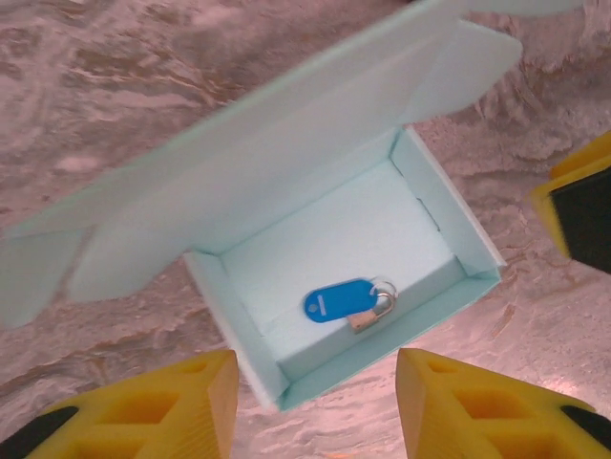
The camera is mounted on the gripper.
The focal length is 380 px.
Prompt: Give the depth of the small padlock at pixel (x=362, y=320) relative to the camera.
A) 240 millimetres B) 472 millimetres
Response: A)

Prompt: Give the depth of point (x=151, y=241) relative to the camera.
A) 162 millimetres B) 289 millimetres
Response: A)

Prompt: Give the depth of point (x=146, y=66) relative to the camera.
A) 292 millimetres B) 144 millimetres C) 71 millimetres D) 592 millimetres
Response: A)

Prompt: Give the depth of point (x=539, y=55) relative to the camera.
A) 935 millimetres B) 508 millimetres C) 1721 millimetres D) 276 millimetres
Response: D)

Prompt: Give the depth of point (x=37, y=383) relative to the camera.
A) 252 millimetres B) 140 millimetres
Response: A)

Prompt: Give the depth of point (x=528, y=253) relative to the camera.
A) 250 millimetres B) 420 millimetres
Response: A)

